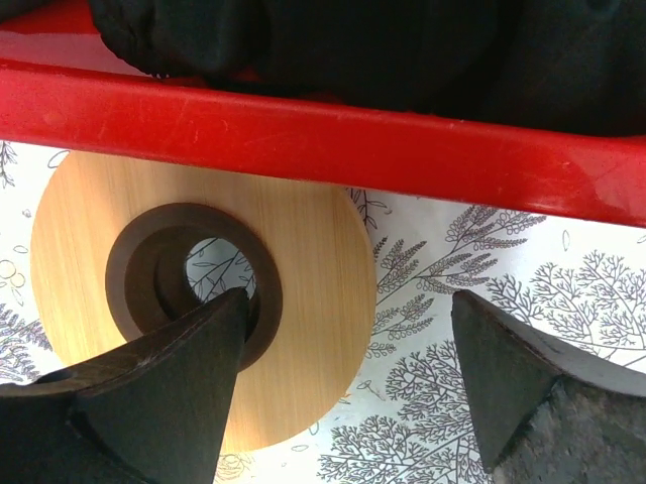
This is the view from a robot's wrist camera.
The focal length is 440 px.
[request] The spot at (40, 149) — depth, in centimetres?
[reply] 17.4 centimetres
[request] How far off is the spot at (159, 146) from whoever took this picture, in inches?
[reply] 3.2 inches
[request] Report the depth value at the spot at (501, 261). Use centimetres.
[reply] 15.1 centimetres
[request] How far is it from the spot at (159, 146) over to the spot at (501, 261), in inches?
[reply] 4.7 inches
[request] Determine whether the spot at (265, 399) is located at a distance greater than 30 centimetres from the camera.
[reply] No
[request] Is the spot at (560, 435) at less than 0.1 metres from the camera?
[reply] Yes
